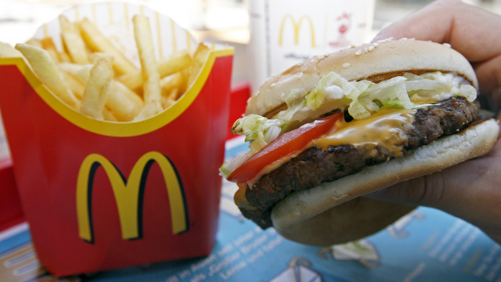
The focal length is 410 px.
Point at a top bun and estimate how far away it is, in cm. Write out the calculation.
Position in the image: (361, 68)
Endpoints: (249, 99), (462, 54)
Size in pixels = sqrt((462 - 249)^2 + (99 - 54)^2) = 218 px
Physical size ≈ 9.6 cm
Depth = focal length * physical size / size in pixels = 410 * 9.6 / 218 = 18.1 cm
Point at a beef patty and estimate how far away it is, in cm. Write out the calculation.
Position in the image: (350, 157)
Endpoints: (240, 209), (477, 105)
Size in pixels = sqrt((477 - 240)^2 + (209 - 105)^2) = 259 px
Physical size ≈ 10.6 cm
Depth = focal length * physical size / size in pixels = 410 * 10.6 / 259 = 16.8 cm
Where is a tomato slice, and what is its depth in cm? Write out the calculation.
Position in the image: (282, 148)
Endpoints: (228, 180), (341, 113)
Size in pixels = sqrt((341 - 228)^2 + (180 - 113)^2) = 131 px
Physical size ≈ 5.6 cm
Depth = focal length * physical size / size in pixels = 410 * 5.6 / 131 = 17.5 cm
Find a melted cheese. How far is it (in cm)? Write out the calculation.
Position in the image: (352, 135)
Endpoints: (238, 186), (414, 114)
Size in pixels = sqrt((414 - 238)^2 + (186 - 114)^2) = 190 px
Physical size ≈ 7.4 cm
Depth = focal length * physical size / size in pixels = 410 * 7.4 / 190 = 16.0 cm
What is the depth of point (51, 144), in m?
0.20
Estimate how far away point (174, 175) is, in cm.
21.7
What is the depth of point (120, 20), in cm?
25.3
